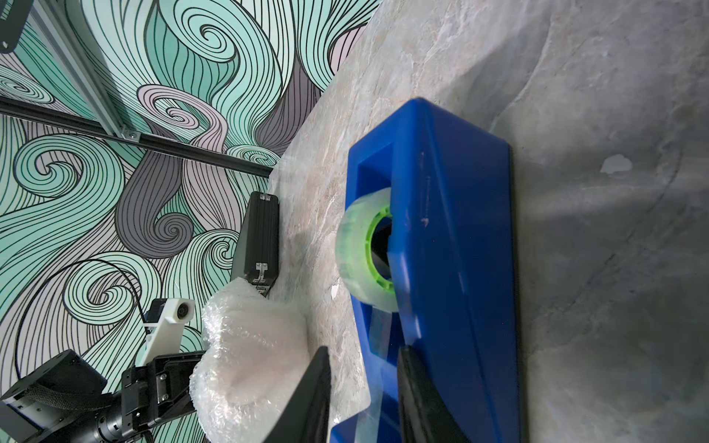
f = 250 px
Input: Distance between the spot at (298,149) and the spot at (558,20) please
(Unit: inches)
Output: 18.7 inches
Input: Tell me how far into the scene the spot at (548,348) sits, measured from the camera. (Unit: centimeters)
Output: 10.6 centimeters
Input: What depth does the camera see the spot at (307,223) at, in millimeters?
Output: 406 millimeters
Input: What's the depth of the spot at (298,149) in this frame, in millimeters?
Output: 536 millimeters
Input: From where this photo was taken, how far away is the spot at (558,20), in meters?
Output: 0.127 meters
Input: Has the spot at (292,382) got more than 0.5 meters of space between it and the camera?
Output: No
